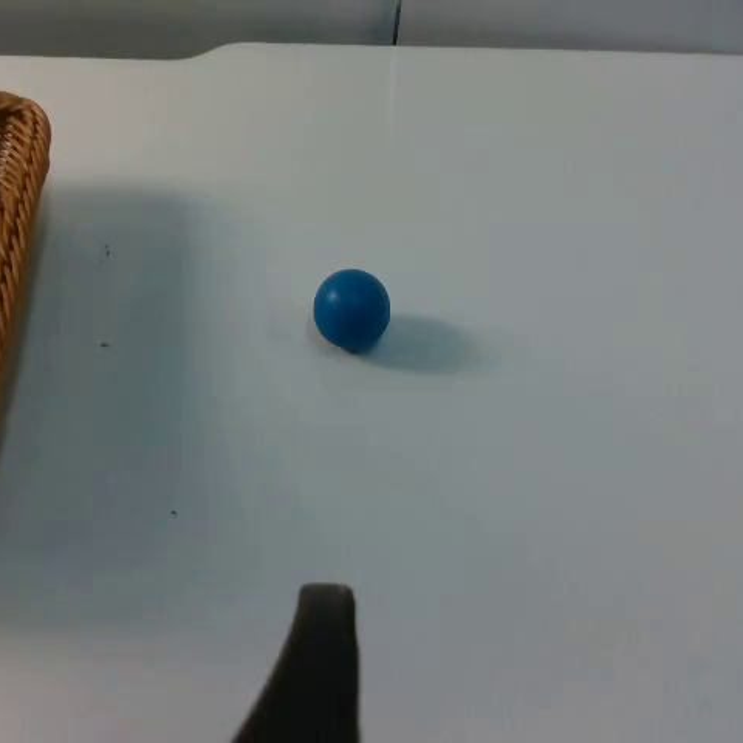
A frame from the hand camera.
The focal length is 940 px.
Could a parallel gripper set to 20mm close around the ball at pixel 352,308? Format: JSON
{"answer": false}

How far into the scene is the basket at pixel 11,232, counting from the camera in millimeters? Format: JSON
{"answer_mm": 525}

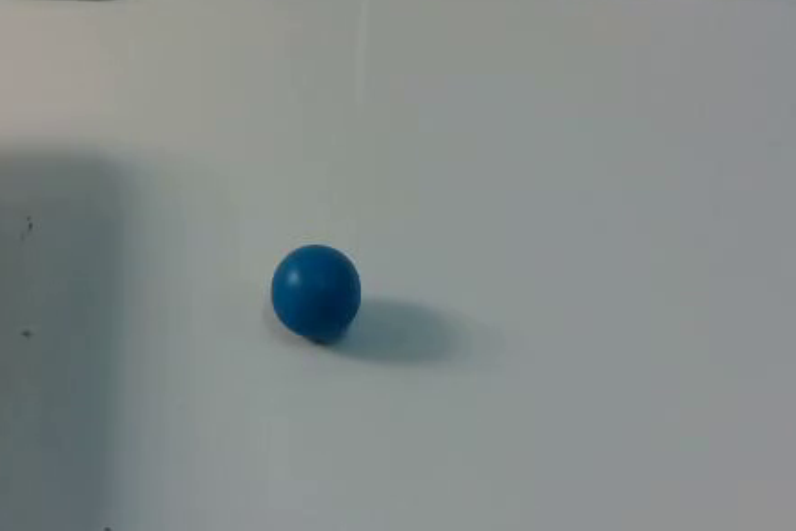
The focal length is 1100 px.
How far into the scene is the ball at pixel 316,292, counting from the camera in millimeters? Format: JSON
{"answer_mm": 503}

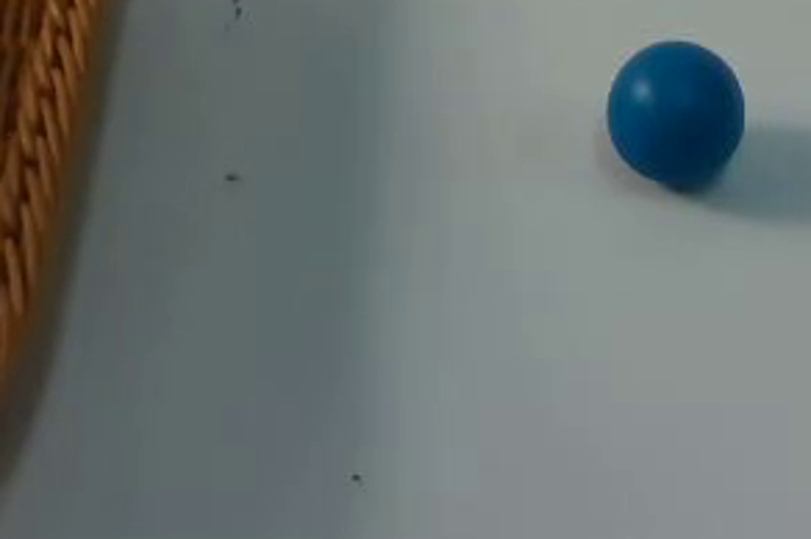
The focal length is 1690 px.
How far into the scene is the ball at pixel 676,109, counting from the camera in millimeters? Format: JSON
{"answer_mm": 502}

